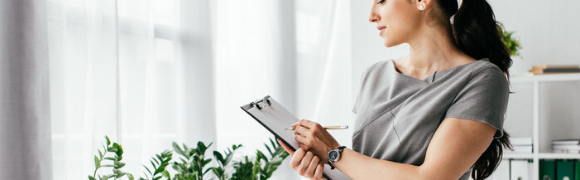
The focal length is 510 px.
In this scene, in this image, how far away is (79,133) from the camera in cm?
146

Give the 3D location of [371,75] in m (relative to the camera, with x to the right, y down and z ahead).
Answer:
(0.22, -0.04, 1.40)

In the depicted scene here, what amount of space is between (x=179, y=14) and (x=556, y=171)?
2334 mm

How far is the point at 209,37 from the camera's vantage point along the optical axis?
215 cm

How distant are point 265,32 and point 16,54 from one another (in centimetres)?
158

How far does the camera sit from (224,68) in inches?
92.9

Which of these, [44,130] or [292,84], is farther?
[292,84]

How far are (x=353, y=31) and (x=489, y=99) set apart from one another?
8.24ft

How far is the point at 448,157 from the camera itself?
107cm

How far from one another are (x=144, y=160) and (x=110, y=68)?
369 millimetres

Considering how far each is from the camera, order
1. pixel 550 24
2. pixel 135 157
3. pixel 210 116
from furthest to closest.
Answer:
pixel 550 24
pixel 210 116
pixel 135 157

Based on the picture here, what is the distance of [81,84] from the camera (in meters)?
1.47

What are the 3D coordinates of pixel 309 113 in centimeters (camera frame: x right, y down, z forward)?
(12, 14, 321)

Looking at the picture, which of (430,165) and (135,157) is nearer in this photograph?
(430,165)

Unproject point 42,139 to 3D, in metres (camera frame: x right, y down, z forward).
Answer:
(-0.62, 0.13, 1.29)

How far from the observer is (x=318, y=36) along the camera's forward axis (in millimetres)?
3272

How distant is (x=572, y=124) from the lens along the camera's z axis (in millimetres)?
3219

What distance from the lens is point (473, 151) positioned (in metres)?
1.10

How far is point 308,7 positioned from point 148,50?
153cm

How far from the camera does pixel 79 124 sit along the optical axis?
146 centimetres

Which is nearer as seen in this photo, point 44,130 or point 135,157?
point 44,130

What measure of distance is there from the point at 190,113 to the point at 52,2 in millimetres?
807

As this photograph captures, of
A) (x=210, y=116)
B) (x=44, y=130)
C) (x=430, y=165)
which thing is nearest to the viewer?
(x=430, y=165)
